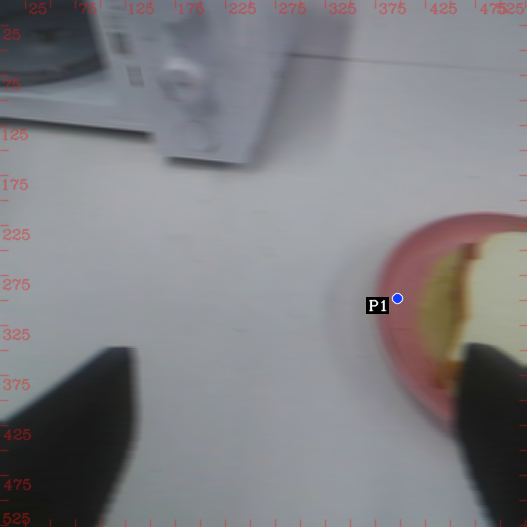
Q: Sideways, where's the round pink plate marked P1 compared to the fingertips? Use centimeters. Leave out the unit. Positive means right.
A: 8.4
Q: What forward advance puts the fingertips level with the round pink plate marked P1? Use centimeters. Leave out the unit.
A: 27.8
